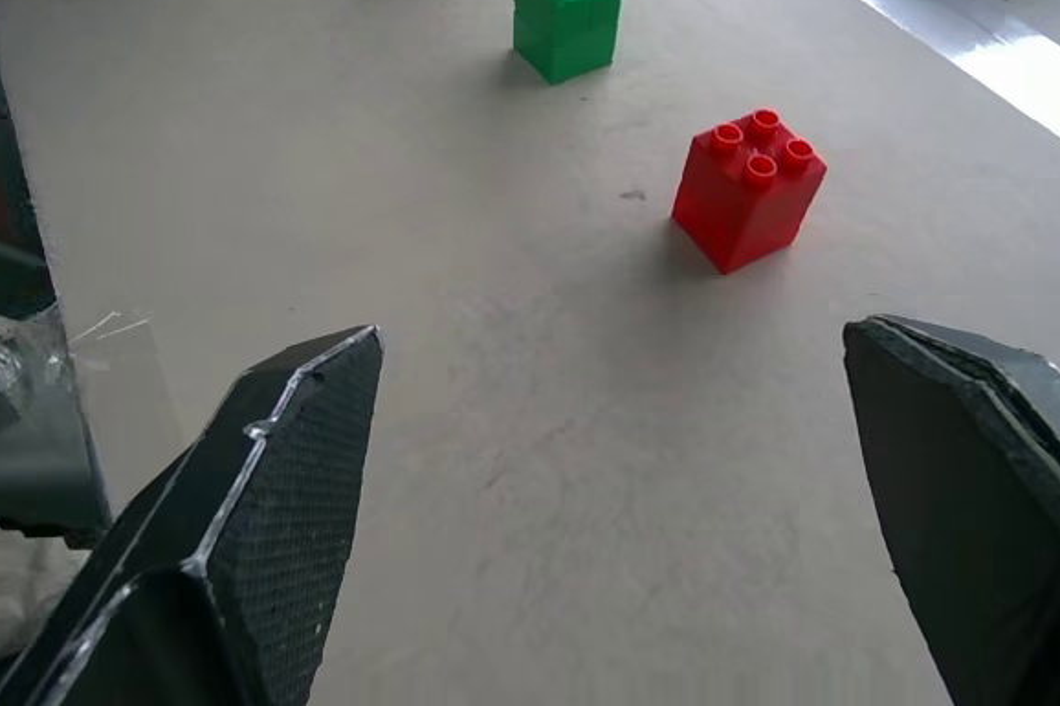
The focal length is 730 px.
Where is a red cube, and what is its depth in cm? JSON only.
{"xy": [750, 184], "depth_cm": 20.8}
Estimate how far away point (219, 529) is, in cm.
6.0
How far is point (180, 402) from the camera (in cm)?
18.8
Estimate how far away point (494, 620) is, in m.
0.160
